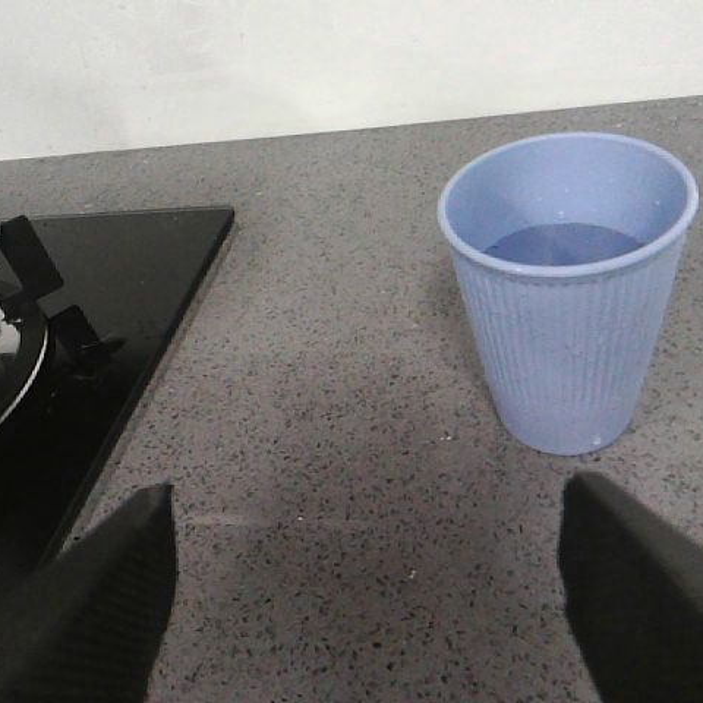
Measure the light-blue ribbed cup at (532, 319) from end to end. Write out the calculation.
Real size ≈ 11.6 cm
Edge pixels: (502, 421), (589, 134)
Size in the image = √((589 - 502)² + (421 - 134)²) = 300 px
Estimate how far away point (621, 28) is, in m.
0.454
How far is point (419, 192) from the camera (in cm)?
45.5
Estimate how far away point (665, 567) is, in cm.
8.4
